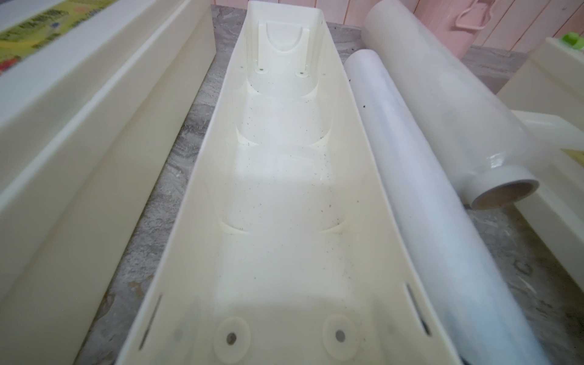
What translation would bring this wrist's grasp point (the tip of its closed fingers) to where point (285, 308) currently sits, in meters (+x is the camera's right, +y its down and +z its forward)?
(-0.001, 0.017, 0.026)

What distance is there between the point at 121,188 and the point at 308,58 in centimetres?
23.5

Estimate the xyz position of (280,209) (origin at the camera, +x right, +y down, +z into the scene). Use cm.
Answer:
(-0.5, 1.6, 15.9)

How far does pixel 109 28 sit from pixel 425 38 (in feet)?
1.00

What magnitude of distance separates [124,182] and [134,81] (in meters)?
0.06

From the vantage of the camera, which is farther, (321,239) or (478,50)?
(478,50)

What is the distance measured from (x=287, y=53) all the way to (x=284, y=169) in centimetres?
15.7

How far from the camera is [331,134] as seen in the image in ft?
0.61

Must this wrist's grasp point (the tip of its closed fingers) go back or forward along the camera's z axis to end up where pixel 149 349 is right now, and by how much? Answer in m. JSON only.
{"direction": "back", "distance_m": 0.034}

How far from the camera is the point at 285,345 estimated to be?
0.366 feet

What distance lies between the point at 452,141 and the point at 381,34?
20.9cm

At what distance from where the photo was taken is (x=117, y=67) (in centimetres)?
11.6

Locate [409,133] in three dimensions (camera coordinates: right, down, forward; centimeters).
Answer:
(9.2, -3.8, 15.4)

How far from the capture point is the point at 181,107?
19.9 centimetres

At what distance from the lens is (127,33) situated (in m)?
0.12

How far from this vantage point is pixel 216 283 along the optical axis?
125mm

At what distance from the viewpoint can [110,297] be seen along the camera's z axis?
0.12 metres

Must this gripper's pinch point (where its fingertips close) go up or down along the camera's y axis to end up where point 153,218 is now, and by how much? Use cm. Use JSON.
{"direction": "up", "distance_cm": 2.9}

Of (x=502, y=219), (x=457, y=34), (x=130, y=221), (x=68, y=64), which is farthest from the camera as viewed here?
(x=457, y=34)

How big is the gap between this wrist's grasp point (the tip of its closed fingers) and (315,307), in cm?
3.8

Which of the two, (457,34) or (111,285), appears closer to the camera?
(111,285)

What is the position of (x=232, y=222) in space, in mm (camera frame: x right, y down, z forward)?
(-40, 25, 150)

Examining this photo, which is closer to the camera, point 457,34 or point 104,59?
point 104,59

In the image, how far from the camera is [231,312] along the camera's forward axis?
118 mm

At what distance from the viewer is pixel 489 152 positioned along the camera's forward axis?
0.491 feet

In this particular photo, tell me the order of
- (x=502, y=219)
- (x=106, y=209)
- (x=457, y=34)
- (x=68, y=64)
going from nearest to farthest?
1. (x=68, y=64)
2. (x=106, y=209)
3. (x=502, y=219)
4. (x=457, y=34)
